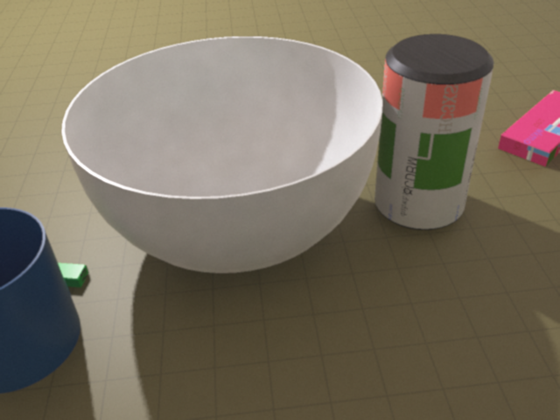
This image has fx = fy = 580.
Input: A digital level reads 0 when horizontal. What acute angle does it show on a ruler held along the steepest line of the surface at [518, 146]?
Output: 89°
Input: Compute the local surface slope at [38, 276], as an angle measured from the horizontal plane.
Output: 90°
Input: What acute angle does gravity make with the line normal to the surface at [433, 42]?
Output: 0°
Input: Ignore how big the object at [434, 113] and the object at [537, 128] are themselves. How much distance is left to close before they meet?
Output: 7.3 centimeters
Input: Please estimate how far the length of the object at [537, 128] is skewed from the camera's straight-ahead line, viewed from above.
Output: 46°
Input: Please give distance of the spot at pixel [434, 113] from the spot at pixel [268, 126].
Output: 14.9 centimeters
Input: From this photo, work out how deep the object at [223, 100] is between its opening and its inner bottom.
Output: 10.4 centimeters
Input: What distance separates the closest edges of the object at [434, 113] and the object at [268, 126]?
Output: 0.7 centimeters
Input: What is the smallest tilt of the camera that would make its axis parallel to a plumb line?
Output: 50°
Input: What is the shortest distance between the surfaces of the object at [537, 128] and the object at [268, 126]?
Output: 14.9 centimeters
